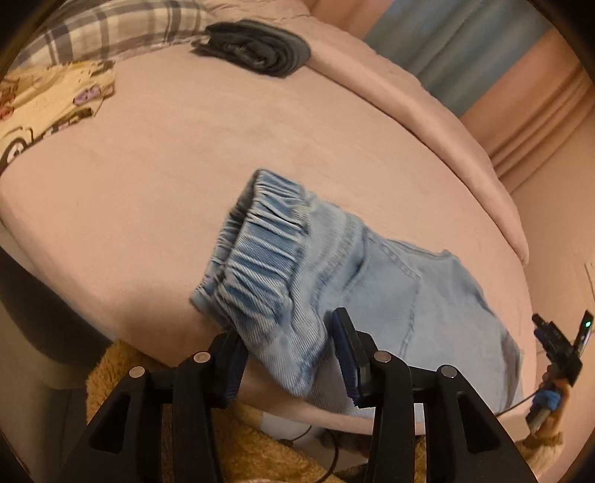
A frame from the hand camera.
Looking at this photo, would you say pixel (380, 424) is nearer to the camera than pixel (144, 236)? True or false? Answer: True.
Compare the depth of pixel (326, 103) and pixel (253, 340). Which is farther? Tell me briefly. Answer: pixel (326, 103)
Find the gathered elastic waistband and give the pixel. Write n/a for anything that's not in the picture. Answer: (260, 242)
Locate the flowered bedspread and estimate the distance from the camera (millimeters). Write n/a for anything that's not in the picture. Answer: n/a
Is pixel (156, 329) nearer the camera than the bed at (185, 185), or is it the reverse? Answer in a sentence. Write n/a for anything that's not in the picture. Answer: The nearer one is pixel (156, 329).
